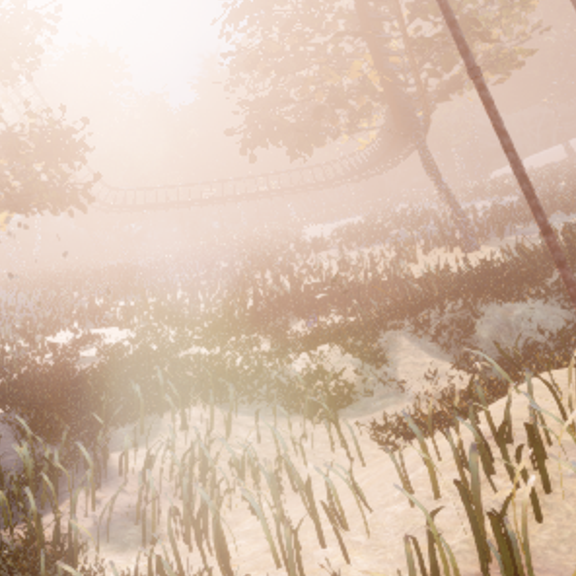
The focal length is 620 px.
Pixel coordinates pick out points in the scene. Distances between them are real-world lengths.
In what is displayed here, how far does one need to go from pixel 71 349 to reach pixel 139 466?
13.8 meters

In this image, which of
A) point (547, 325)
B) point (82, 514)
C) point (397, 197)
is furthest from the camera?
point (397, 197)

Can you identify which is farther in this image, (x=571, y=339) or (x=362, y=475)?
(x=571, y=339)

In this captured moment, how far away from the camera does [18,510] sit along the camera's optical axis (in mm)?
10426

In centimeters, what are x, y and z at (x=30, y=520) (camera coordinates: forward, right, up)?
(914, -380, -338)

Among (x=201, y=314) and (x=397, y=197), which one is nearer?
(x=201, y=314)

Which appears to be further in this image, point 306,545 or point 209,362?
point 209,362

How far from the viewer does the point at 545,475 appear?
822 cm

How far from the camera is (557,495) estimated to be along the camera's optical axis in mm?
8234

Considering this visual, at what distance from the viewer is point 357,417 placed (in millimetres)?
15030

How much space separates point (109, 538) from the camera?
9.70 meters

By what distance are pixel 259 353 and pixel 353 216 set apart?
43.1 meters

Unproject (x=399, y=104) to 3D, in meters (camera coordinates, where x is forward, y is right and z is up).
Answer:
(29.43, 4.99, 8.59)

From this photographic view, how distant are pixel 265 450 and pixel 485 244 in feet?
74.4

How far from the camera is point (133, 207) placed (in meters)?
47.0

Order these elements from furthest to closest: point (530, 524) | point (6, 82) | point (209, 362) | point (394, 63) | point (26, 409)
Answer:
point (394, 63)
point (6, 82)
point (209, 362)
point (26, 409)
point (530, 524)

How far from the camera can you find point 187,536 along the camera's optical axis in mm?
9501

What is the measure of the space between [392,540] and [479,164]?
75737 millimetres

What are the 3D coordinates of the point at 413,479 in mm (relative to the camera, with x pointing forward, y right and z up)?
(9419, 1551, -2478)

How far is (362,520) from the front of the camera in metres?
8.76

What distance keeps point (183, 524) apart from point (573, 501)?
16.6 ft

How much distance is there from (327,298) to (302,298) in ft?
4.10

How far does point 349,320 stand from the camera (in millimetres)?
22623
